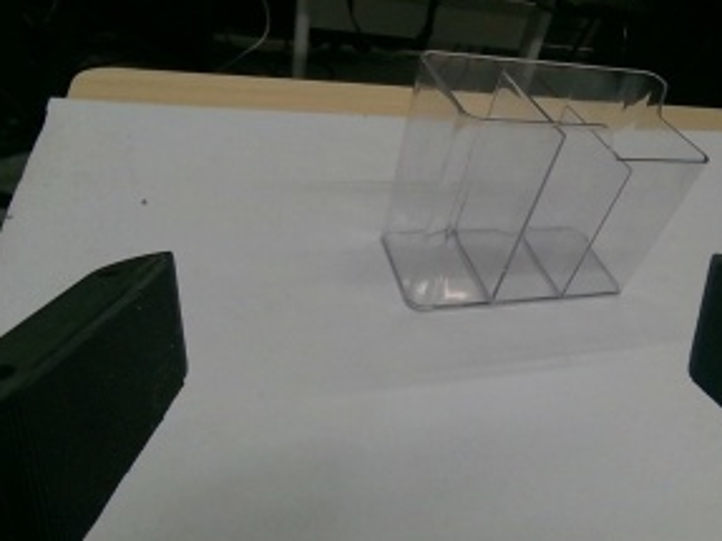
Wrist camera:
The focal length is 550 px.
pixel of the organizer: [537, 195]
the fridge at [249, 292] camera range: no fridge visible
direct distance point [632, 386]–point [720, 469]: 4.7 centimetres
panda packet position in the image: not visible
